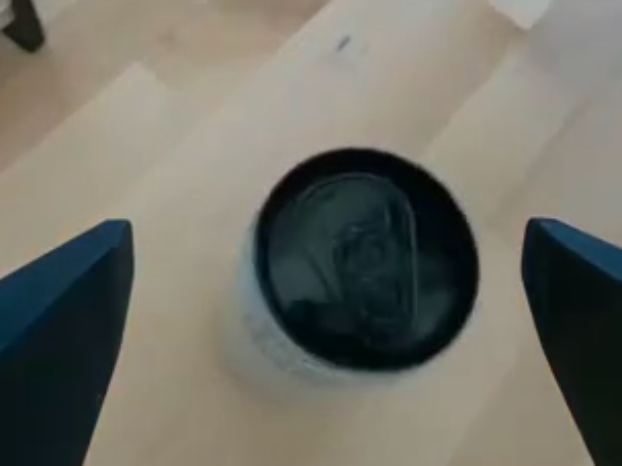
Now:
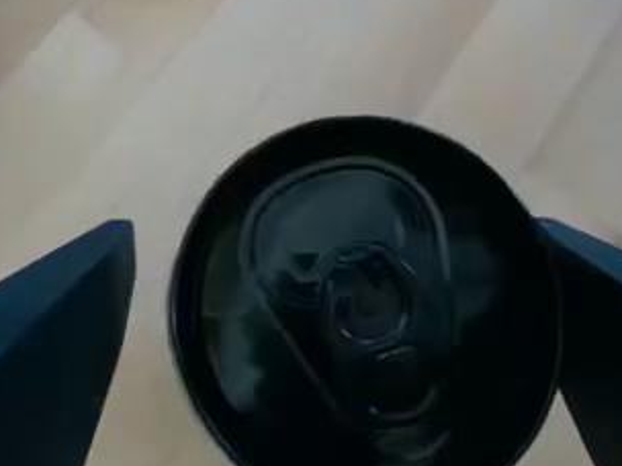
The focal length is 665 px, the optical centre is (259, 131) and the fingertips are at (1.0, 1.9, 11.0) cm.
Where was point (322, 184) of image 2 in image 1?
[347, 180]
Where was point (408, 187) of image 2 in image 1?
[400, 201]
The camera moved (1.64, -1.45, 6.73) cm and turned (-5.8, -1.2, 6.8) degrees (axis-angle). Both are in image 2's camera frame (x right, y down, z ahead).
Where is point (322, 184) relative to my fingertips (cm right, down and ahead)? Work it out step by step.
Same point in image 1: (347, 180)
Lens distortion: small
With the camera's turn undone = (347, 180) rotated by (5.8, 1.2, -6.8) degrees = (362, 101)
Disparity in y = 101 - 184 = -83 px
Pixels from centre = 101 - 131 = -30 px
Depth = (focal length * move down - pixels from centre * move ahead) / disparity = (665 * (-1.45) - (-30) * 6.73) / (-83) = (-964.25 - (-201.9)) / (-83) = -762.35 / (-83) = 9.2 cm
Right of the camera = (x - centre x) * depth / focal length = (322 - 259) * 9.2 / 665 = 0.9 cm
Down from the camera = (y - centre y) * depth / focal length = (184 - 131) * 9.2 / 665 = 0.7 cm
Offset = (right, down, depth) - fingertips = (0.9, 0.7, 9.2) - (1.0, 1.9, 11.0) = (-0.1, -1.2, -1.8) cm
Would the fingertips close on that exact spot? maybe
